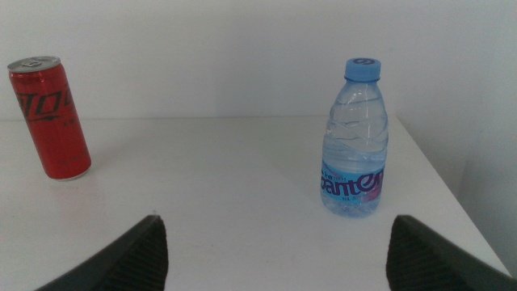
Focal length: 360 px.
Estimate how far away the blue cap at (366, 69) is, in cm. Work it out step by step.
Real size: about 3.1 cm
Opposite edges: (345, 69), (380, 69)
Size in pixels = 380 - 345 = 35 px
Depth = focal length * real size / size in pixels = 360 * 3.1 / 35 = 31.9 cm
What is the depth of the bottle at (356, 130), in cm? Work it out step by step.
Real size: about 16.5 cm
Opposite edges: (348, 216), (363, 58)
Size in pixels = sqrt((363 - 348)^2 + (216 - 58)^2) = 159 px
Depth = focal length * real size / size in pixels = 360 * 16.5 / 159 = 37.4 cm
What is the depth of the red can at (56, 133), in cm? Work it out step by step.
Real size: about 15.6 cm
Opposite edges: (31, 57), (72, 179)
Size in pixels = sqrt((72 - 31)^2 + (179 - 57)^2) = 129 px
Depth = focal length * real size / size in pixels = 360 * 15.6 / 129 = 43.5 cm
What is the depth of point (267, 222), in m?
0.40
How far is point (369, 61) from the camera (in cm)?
34.5
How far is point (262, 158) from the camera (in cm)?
51.8
